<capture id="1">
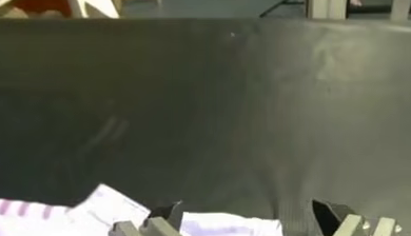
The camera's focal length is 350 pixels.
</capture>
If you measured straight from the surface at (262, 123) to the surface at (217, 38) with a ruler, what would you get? 19.8cm
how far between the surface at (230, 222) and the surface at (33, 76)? 37.0cm
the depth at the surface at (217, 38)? 53.2cm
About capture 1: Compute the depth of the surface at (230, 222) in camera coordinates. 27.5cm
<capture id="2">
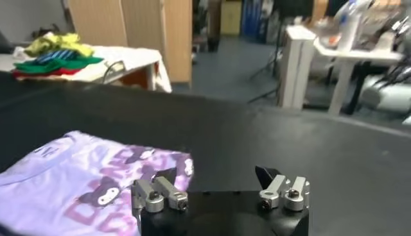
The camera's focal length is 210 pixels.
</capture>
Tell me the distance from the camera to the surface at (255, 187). 24.7cm
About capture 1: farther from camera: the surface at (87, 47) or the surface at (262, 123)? The surface at (87, 47)
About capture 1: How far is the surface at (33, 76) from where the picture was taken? 50.0cm
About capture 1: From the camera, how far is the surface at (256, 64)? 47.2cm
